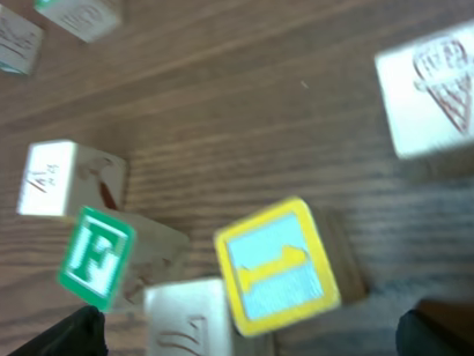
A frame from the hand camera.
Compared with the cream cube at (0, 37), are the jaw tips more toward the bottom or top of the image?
bottom

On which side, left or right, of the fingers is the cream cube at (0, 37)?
left

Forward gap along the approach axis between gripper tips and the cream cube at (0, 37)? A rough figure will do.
16cm

